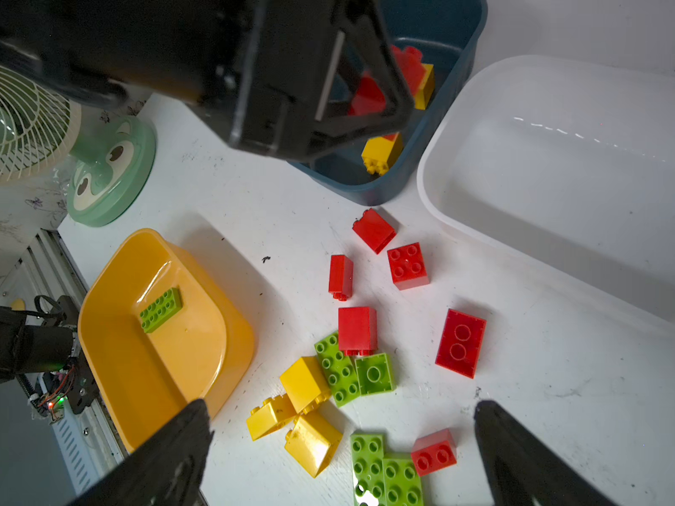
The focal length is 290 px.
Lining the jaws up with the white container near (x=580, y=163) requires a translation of 233mm to the right and 38mm up.
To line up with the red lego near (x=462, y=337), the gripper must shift right.
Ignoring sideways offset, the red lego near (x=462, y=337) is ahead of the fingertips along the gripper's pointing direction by 134mm.
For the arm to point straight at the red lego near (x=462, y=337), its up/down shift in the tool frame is 88mm down.
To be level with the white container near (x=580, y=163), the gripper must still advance 217mm.
